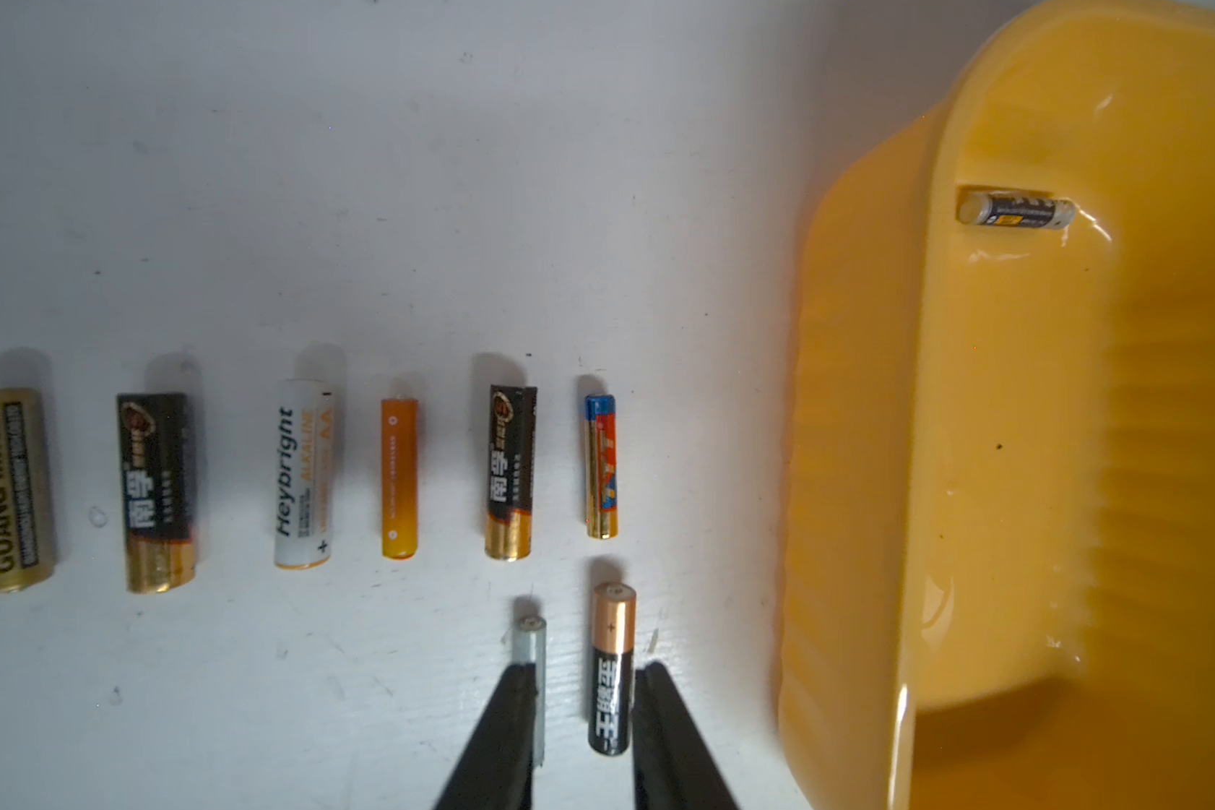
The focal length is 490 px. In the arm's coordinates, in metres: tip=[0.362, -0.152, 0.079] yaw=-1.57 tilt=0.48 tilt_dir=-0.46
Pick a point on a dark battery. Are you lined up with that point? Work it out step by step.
Dark battery: at (612, 610)
Where the gripper would land: (545, 564)
Error right in the picture ≈ 0.020 m
Error up in the picture ≈ -0.011 m
Picture right, in the arm's axes = (cos(yaw), sin(yaw)) = (cos(-1.57), sin(-1.57)) = (0.001, -1.000)
Picture up, in the arm's axes = (-sin(yaw), cos(yaw)) = (1.000, 0.001)
Move = error right × picture right + error up × picture up = 0.020 × (0.001, -1.000) + (-0.011) × (1.000, 0.001) = (-0.011, -0.020) m
New position = tip + move = (0.362, -0.152) + (-0.011, -0.020) = (0.351, -0.172) m
Length of the move = √((-0.011)² + (-0.020)²) = 0.023 m
Lined up (within 0.02 m)? 0.023 ≥ 0.02, so no
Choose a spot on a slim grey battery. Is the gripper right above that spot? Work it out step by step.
Slim grey battery: at (530, 628)
Where the gripper would land: (545, 564)
Error right in the picture ≈ -0.005 m
Error up in the picture ≈ -0.015 m
Picture right, in the arm's axes = (cos(yaw), sin(yaw)) = (cos(-1.57), sin(-1.57)) = (0.001, -1.000)
Picture up, in the arm's axes = (-sin(yaw), cos(yaw)) = (1.000, 0.001)
Move = error right × picture right + error up × picture up = -0.005 × (0.001, -1.000) + (-0.015) × (1.000, 0.001) = (-0.015, 0.005) m
New position = tip + move = (0.362, -0.152) + (-0.015, 0.005) = (0.347, -0.147) m
Length of the move = √((-0.015)² + 0.005²) = 0.016 m
Lined up (within 0.02 m)? 0.016 < 0.02, so yes
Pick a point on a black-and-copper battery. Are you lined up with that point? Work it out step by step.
Black-and-copper battery: at (154, 418)
Where the gripper would land: (545, 564)
Error right in the picture ≈ -0.101 m
Error up in the picture ≈ 0.047 m
Picture right, in the arm's axes = (cos(yaw), sin(yaw)) = (cos(-1.57), sin(-1.57)) = (0.001, -1.000)
Picture up, in the arm's axes = (-sin(yaw), cos(yaw)) = (1.000, 0.001)
Move = error right × picture right + error up × picture up = -0.101 × (0.001, -1.000) + 0.047 × (1.000, 0.001) = (0.047, 0.101) m
New position = tip + move = (0.362, -0.152) + (0.047, 0.101) = (0.409, -0.051) m
Length of the move = √(0.047² + 0.101²) = 0.111 m
Lined up (within 0.02 m)? 0.111 ≥ 0.02, so no
